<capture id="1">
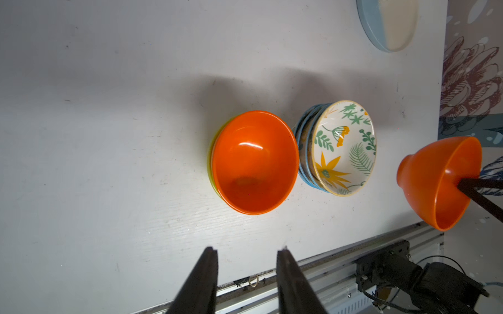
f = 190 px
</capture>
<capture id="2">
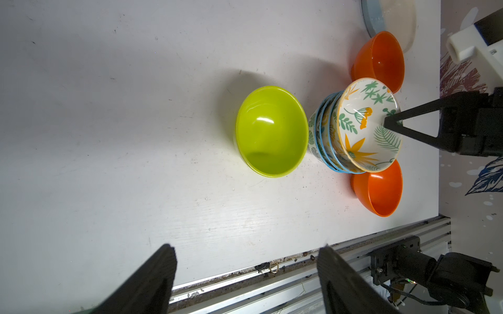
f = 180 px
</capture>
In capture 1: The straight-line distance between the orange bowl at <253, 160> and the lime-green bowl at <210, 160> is 77 millimetres.
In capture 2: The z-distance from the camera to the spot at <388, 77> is 363 millimetres.
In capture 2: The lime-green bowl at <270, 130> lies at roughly 272 millimetres from the camera.
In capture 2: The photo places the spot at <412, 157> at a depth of 475 millimetres.
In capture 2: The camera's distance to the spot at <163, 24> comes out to 223 millimetres.
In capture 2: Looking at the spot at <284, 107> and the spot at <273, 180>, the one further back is the spot at <273, 180>.
